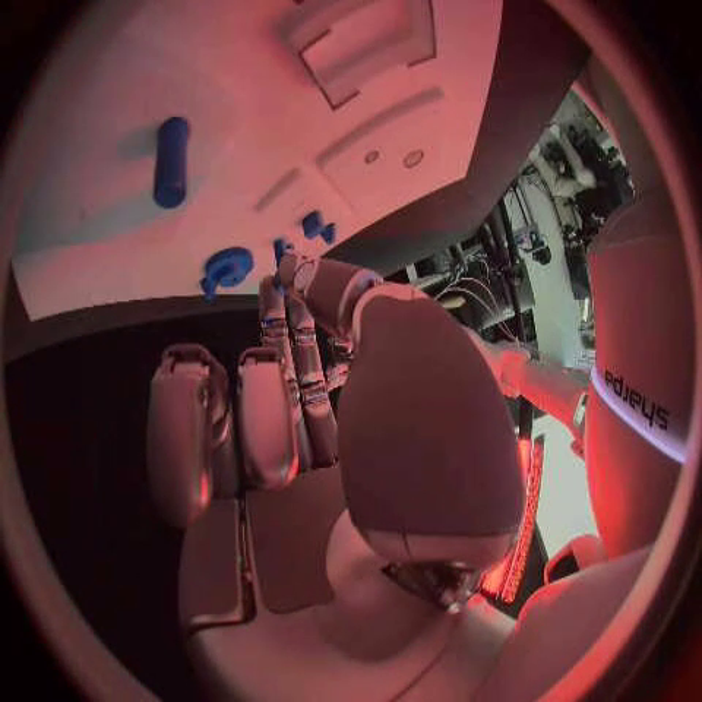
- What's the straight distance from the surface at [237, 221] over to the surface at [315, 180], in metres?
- That's roughly 0.081 m.
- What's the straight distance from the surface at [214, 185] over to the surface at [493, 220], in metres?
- That's roughly 0.724 m.
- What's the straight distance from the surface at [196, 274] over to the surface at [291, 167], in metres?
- That's roughly 0.158 m.
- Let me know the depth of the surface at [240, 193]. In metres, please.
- 0.132 m or so.
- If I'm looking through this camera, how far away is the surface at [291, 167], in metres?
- About 0.132 m.
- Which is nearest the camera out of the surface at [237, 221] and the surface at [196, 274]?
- That's the surface at [237, 221].
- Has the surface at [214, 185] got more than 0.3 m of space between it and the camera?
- No.
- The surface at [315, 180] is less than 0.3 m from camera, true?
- Yes.
